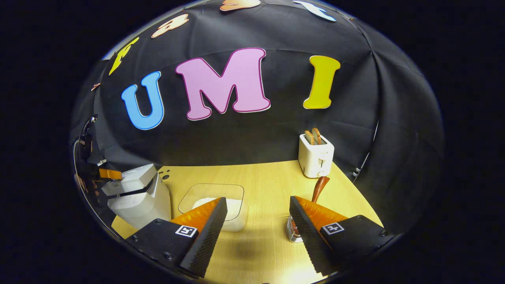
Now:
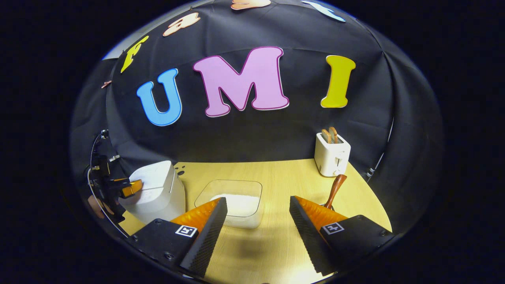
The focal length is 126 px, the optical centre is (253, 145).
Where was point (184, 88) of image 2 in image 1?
[166, 91]
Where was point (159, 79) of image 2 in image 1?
[143, 82]
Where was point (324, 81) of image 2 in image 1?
[307, 81]
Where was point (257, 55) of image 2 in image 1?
[239, 57]
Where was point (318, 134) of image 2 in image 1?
[302, 135]
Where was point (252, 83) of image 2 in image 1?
[233, 86]
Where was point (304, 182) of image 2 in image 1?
[288, 184]
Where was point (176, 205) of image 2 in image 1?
[161, 209]
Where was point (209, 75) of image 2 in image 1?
[191, 77]
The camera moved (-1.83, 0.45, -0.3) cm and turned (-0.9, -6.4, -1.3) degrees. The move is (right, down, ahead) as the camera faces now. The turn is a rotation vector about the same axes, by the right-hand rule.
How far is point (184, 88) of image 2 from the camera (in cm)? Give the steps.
Same point in image 1: (166, 91)
Lens distortion: too large to triangulate
Depth ≈ 43.6 cm
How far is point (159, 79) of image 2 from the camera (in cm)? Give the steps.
Same point in image 1: (143, 82)
Lens distortion: too large to triangulate
Depth ≈ 38.5 cm
